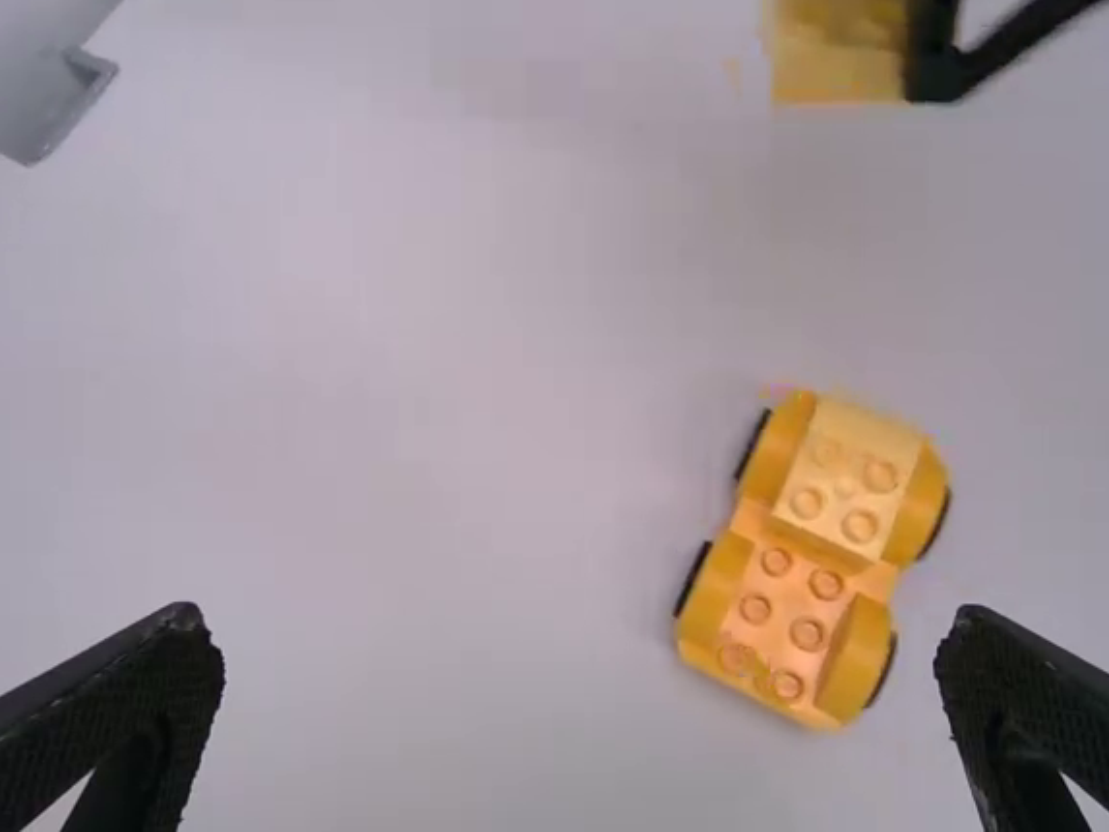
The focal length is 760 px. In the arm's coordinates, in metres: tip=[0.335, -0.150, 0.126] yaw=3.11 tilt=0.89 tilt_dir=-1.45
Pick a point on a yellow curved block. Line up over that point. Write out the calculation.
Yellow curved block: pixel (844, 488)
Going straight down, the gripper lands at: (663, 685)
Error right in the picture ≈ 0.057 m
Error up in the picture ≈ 0.051 m
Picture right, in the arm's axes = (cos(yaw), sin(yaw)) = (cos(3.11), sin(3.11)) = (-1.000, 0.032)
Picture up, in the arm's axes = (-sin(yaw), cos(yaw)) = (-0.032, -1.000)
Move = error right × picture right + error up × picture up = 0.057 × (-1.000, 0.032) + 0.051 × (-0.032, -1.000) = (-0.059, -0.049) m
Goal = tip + move = (0.335, -0.150) + (-0.059, -0.049) = (0.276, -0.199) m
Distance to move = √((-0.059)² + (-0.049)²) = 0.077 m
Lined up before the move (within 0.02 m)? 0.077 ≥ 0.02, so no
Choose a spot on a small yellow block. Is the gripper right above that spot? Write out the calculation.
Small yellow block: pixel (835, 14)
Going straight down, the gripper lands at: (663, 685)
Error right in the picture ≈ 0.056 m
Error up in the picture ≈ 0.140 m
Picture right, in the arm's axes = (cos(yaw), sin(yaw)) = (cos(3.11), sin(3.11)) = (-1.000, 0.032)
Picture up, in the arm's axes = (-sin(yaw), cos(yaw)) = (-0.032, -1.000)
Move = error right × picture right + error up × picture up = 0.056 × (-1.000, 0.032) + 0.140 × (-0.032, -1.000) = (-0.060, -0.138) m
Goal = tip + move = (0.335, -0.150) + (-0.060, -0.138) = (0.275, -0.288) m
Distance to move = √((-0.060)² + (-0.138)²) = 0.150 m
Lined up (within 0.02 m)? 0.150 ≥ 0.02, so no
